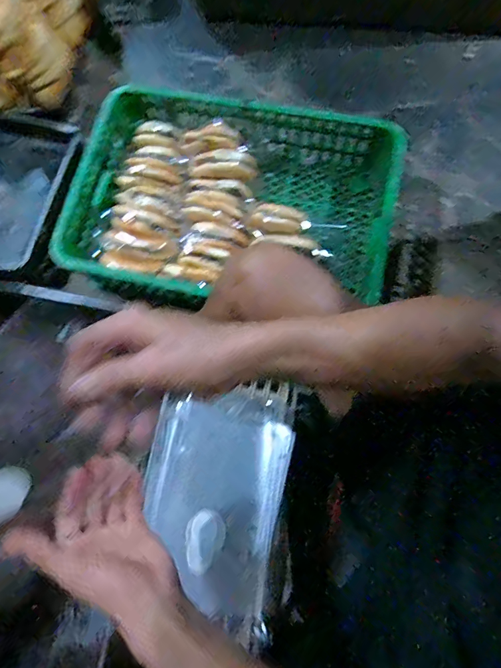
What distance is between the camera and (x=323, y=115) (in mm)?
782

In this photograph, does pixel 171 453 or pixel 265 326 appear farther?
pixel 171 453

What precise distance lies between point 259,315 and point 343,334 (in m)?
0.115

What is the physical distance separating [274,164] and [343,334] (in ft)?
2.213

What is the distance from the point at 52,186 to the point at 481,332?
3.229 ft

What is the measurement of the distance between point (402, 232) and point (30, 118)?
0.917 m

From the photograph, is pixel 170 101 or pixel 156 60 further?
pixel 156 60

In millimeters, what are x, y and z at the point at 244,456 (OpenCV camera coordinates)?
(-8, 156, 500)

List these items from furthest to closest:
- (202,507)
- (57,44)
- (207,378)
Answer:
(57,44), (202,507), (207,378)

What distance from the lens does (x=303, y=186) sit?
0.890m

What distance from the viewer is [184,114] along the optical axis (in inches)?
33.07

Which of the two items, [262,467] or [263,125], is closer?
[262,467]

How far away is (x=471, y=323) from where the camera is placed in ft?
1.008

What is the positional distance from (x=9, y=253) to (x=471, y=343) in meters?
0.934

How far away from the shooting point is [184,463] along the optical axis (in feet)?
1.618

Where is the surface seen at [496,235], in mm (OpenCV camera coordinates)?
(513, -206, 822)

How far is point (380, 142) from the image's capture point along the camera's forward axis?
0.777 meters

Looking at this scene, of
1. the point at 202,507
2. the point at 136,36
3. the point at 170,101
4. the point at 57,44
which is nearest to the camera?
the point at 202,507

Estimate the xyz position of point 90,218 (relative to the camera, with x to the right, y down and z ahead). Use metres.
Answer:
(-0.333, -0.241, 0.817)

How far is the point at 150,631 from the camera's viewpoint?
0.286 meters

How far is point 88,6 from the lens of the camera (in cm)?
102.0

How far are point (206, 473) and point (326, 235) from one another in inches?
21.48

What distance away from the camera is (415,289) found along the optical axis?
2.691 feet
